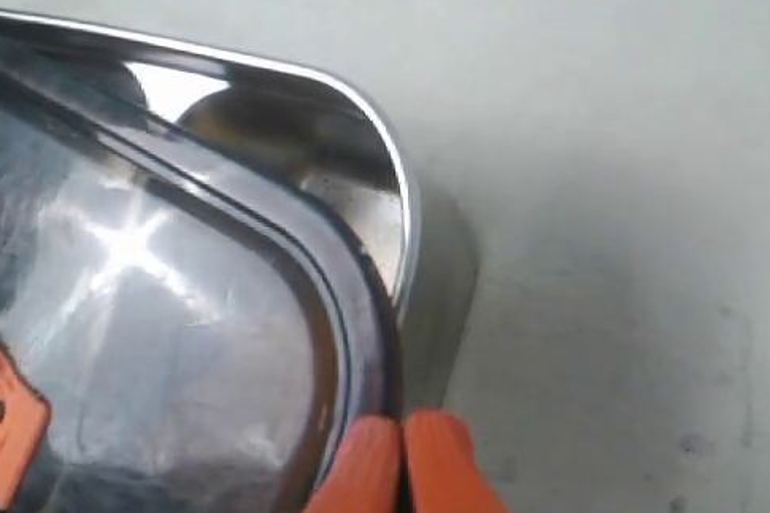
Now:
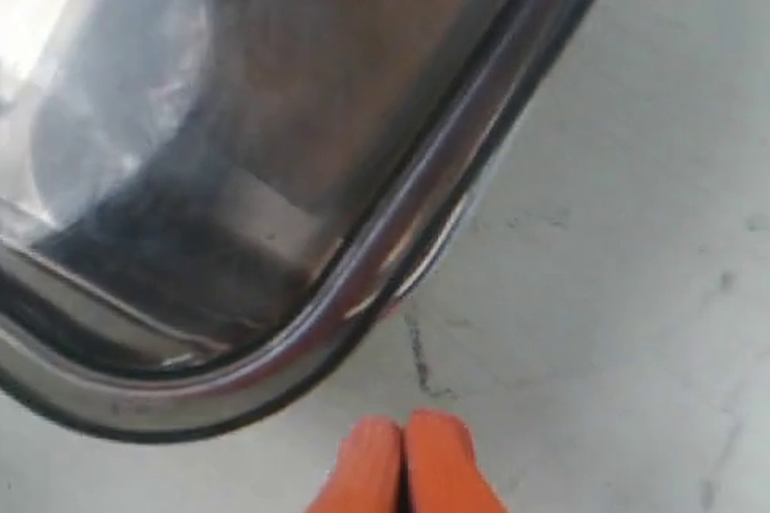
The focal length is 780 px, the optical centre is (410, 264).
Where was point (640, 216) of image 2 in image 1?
[575, 458]
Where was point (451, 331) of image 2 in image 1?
out of view
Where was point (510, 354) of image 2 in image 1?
out of view
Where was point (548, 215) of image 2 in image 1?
[494, 471]
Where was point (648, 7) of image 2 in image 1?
[530, 260]
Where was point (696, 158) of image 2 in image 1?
[610, 390]
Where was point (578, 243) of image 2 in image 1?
[527, 495]
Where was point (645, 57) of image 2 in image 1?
[540, 306]
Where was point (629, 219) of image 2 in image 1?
[566, 463]
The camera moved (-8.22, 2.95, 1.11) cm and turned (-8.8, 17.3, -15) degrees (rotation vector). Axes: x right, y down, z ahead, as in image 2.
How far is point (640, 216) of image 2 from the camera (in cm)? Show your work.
Match in image 1: (575, 458)
Lens distortion: small
Without the rotation = (575, 458) rotated by (8.8, -17.3, 15) degrees = (299, 338)
Disparity in x = 299 - 640 = -341 px
Pixels from centre = 299 - 410 = -111 px
Depth = (focal length * move right - pixels from centre * move ahead) / disparity = (780 * (-8.22) - (-111) * 1.11) / (-341) = (-6411.6 - (-123.21)) / (-341) = -6288.39 / (-341) = 18.4 cm
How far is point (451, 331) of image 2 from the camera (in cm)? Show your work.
Match in image 1: out of view, so can't triangulate
Depth: about 19.0 cm
